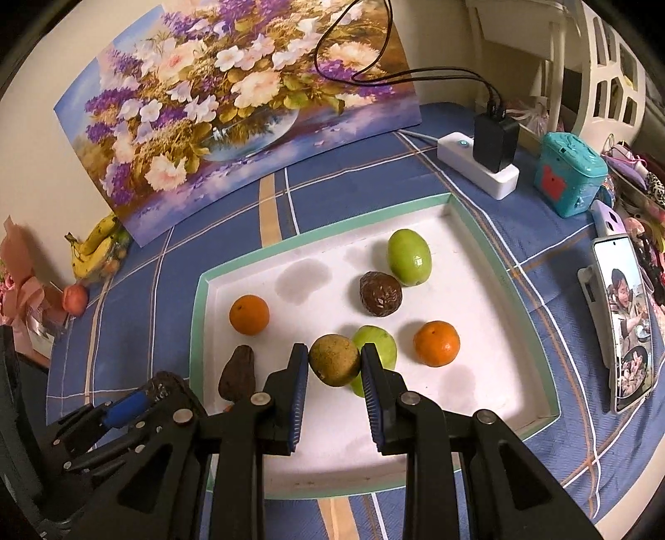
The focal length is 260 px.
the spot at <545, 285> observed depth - 0.180m
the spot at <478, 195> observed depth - 0.254m
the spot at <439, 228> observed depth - 0.241m
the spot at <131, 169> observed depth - 0.304m
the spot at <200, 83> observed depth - 0.248m
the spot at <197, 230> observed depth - 0.362m
